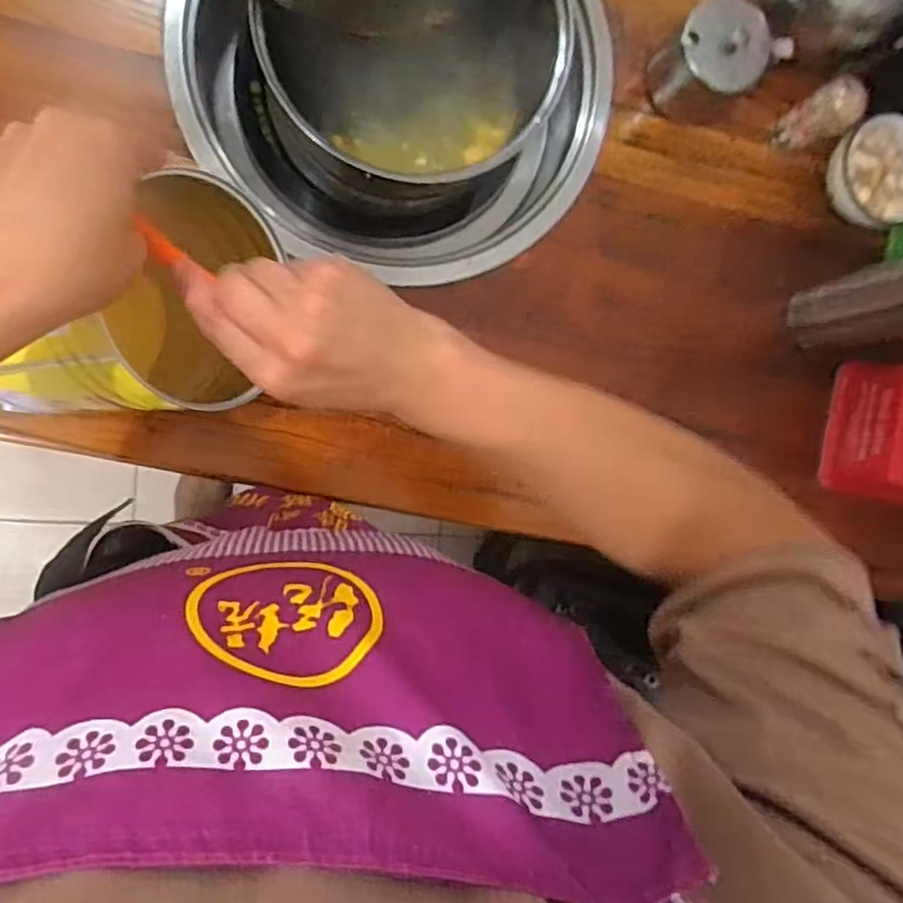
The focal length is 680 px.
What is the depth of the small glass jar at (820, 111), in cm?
61.4
